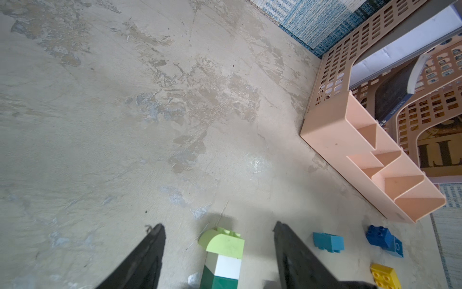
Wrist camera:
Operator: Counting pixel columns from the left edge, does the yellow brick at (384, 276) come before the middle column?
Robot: no
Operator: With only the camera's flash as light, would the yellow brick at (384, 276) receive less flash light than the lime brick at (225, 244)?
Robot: yes
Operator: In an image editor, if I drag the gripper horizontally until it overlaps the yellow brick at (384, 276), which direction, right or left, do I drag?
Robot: right
